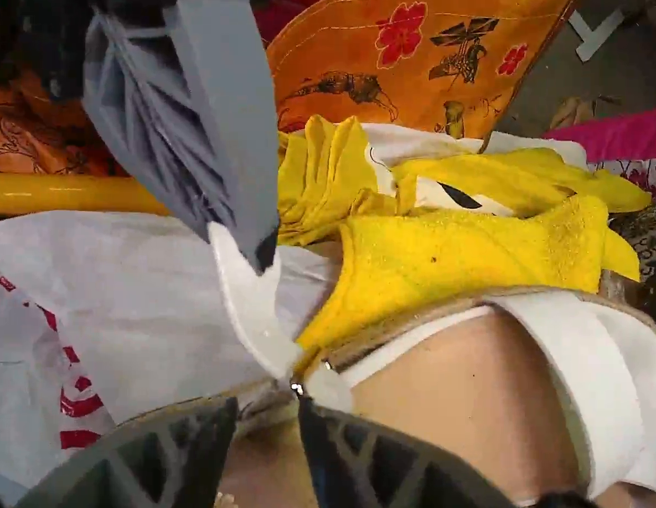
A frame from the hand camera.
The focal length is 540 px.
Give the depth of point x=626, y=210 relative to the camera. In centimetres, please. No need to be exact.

Maybe 46cm.

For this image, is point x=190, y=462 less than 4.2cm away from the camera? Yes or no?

No.

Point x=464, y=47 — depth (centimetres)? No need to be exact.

About 33cm from the camera.

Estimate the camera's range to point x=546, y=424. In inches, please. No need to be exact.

Close to 8in.

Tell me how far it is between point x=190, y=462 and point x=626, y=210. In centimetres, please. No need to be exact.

Somewhere around 47cm.

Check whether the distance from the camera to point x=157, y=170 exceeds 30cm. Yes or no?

No.

